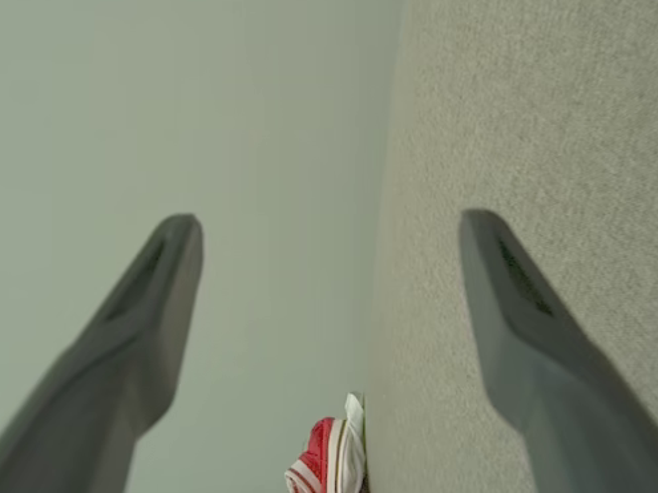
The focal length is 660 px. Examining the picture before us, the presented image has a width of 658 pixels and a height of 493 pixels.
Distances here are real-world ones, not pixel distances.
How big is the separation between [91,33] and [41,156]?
17.1cm

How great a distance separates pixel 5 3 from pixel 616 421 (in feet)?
2.509

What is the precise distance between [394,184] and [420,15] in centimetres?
11.8

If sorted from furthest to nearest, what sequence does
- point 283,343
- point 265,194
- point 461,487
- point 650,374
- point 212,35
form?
point 283,343, point 265,194, point 212,35, point 461,487, point 650,374

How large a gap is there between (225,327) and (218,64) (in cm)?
41.3

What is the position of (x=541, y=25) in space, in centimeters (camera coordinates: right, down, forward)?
(7.2, -7.5, 21.9)

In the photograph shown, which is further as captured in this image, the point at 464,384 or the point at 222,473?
the point at 222,473

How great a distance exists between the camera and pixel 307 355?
3.454 ft

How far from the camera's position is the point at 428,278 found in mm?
364

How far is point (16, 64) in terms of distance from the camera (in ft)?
2.338

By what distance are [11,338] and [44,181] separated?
10.53 inches

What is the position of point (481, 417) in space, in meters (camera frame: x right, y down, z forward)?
(0.068, 0.077, 0.307)

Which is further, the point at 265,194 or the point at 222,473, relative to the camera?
the point at 222,473

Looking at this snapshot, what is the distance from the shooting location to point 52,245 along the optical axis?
33.78 inches

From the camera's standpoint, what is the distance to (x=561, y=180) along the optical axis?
0.712ft

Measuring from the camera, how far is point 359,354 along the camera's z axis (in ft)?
3.498

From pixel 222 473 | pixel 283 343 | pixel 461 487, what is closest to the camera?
pixel 461 487

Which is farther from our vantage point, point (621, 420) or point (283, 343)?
point (283, 343)

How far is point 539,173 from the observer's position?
0.231m

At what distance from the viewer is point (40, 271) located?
0.878 m

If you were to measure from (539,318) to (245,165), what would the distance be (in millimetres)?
770

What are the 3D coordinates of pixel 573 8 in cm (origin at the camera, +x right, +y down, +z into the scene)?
(7.6, -7.4, 20.0)

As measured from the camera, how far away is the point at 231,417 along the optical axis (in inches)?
43.83
